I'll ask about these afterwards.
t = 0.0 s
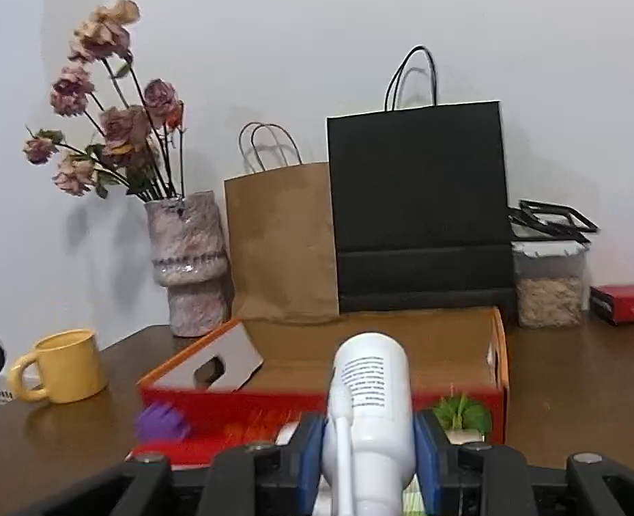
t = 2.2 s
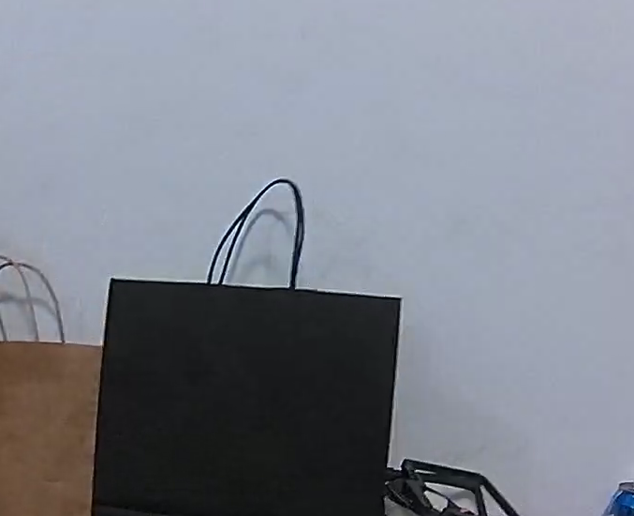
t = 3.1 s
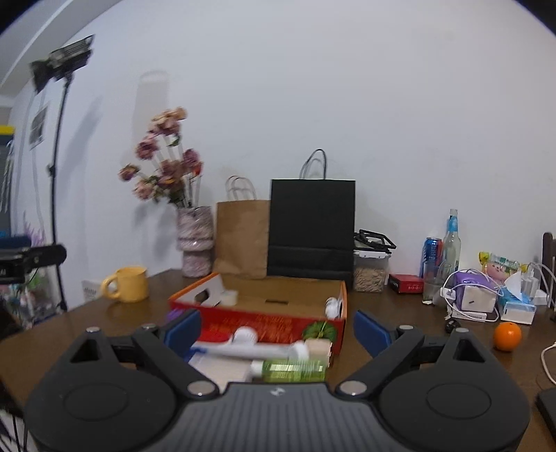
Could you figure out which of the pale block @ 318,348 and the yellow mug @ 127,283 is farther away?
the yellow mug
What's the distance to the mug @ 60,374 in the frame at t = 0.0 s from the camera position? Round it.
60 centimeters
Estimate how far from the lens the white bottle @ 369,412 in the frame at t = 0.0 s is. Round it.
12 centimeters
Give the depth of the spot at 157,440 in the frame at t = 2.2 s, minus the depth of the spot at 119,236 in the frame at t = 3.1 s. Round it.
-51 centimeters
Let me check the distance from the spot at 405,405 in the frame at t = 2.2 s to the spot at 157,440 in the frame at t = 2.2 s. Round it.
24 centimeters
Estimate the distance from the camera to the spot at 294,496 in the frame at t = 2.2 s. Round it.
55 centimeters
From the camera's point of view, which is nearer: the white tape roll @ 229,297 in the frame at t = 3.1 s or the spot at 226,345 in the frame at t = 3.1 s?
the spot at 226,345 in the frame at t = 3.1 s
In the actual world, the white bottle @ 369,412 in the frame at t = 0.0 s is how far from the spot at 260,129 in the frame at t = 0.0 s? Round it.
80 centimeters
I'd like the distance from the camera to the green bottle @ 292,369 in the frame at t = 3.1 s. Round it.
34 centimeters
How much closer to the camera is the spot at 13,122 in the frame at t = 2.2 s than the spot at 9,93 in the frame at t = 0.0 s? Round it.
36 centimeters
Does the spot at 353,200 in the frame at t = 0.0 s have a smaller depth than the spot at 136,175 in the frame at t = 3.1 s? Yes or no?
yes
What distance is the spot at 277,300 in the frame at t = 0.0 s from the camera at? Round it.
83 centimeters
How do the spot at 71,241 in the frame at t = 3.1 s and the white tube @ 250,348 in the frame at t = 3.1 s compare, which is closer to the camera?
the white tube @ 250,348 in the frame at t = 3.1 s
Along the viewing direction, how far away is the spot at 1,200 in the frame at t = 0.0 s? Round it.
113 centimeters
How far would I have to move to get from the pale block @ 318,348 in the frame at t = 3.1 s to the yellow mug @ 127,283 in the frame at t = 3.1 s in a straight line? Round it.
52 centimeters
